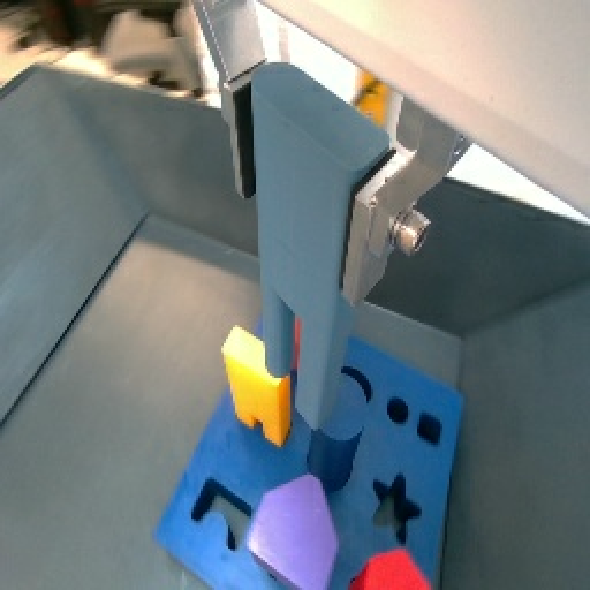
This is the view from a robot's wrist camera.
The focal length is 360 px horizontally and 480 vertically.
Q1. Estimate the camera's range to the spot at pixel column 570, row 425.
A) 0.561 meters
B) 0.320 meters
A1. B

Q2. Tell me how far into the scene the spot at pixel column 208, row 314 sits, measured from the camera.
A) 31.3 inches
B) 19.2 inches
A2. B

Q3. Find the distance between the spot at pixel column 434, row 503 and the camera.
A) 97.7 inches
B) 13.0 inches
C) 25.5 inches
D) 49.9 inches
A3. B

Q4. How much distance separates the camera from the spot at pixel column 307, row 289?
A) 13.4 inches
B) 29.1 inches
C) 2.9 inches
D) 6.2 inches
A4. D

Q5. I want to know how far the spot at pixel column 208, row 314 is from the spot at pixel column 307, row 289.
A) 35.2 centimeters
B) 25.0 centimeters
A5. A

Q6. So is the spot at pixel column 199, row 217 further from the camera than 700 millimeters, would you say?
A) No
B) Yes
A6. A

